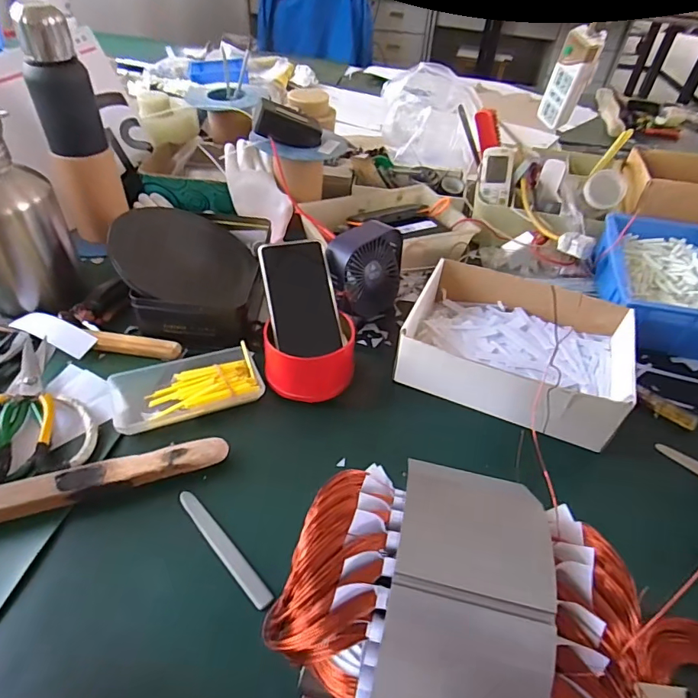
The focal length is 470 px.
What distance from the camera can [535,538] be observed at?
224 millimetres

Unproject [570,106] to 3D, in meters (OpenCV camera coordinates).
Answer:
(0.410, -0.450, 0.870)

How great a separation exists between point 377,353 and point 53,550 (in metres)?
0.391

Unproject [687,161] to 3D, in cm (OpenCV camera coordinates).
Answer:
(56.4, -31.2, 78.1)

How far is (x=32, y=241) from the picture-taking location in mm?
553

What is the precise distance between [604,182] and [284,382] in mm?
567

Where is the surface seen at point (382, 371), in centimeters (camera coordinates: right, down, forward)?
(4.1, 2.8, 58.4)

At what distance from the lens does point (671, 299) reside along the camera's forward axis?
0.634m

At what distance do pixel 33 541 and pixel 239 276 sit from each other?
0.390 meters

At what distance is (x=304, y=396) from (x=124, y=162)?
59.8cm

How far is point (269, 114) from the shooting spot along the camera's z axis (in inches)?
27.41

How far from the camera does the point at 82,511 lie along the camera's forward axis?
0.417m

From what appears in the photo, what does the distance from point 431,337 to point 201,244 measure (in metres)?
0.342

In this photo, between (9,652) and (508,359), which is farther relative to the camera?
(508,359)

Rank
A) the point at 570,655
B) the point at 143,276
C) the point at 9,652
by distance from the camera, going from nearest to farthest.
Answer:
1. the point at 570,655
2. the point at 9,652
3. the point at 143,276

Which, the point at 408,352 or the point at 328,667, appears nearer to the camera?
the point at 328,667

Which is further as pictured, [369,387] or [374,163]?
[374,163]

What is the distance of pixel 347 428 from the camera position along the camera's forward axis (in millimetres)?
526

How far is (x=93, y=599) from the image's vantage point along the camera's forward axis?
1.226 ft

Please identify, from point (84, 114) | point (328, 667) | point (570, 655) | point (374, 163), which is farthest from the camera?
point (374, 163)

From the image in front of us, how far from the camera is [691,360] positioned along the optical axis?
620 millimetres

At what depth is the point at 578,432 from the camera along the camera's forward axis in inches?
18.98

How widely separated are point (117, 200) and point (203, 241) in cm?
18.6
